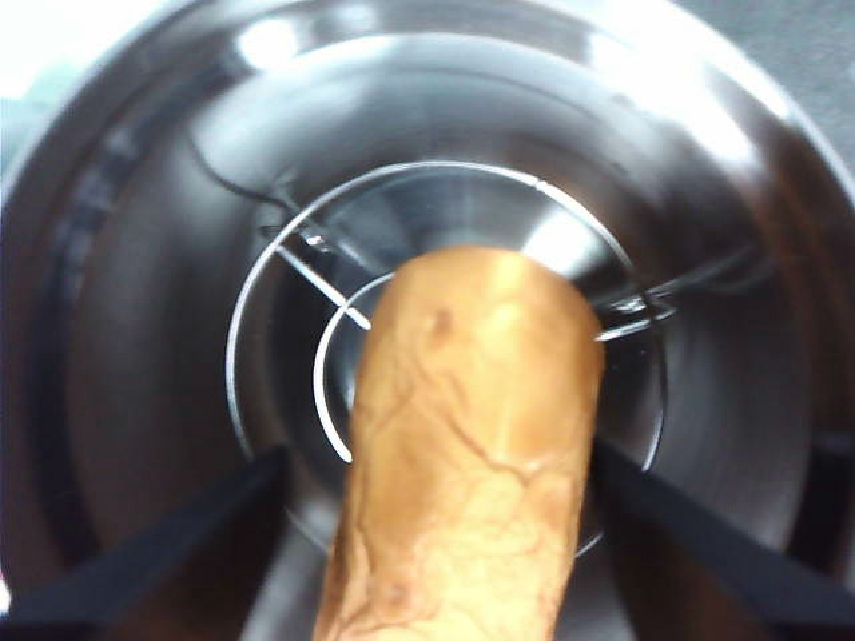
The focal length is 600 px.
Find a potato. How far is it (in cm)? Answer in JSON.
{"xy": [469, 454], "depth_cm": 10.0}
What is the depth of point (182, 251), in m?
0.128
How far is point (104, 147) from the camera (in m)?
0.107
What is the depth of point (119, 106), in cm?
10.5
